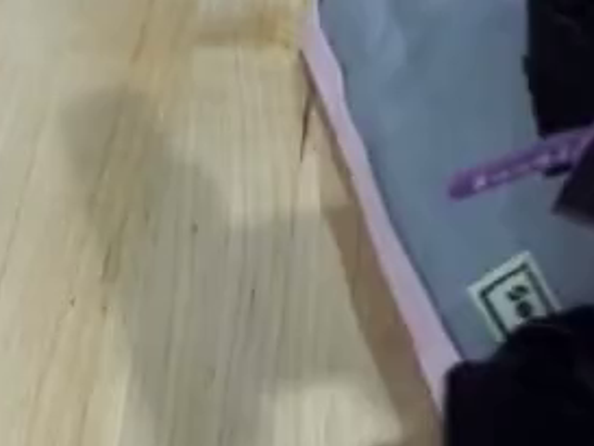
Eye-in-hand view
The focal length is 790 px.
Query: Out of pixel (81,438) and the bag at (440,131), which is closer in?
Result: The bag at (440,131).
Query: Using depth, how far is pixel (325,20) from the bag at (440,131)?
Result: 8.6 centimeters.
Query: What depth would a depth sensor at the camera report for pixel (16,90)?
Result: 31.3 centimeters.
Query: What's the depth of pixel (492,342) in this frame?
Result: 19.6 centimeters.
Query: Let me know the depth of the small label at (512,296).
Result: 19.3 centimeters.
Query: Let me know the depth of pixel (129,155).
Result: 29.9 centimeters.
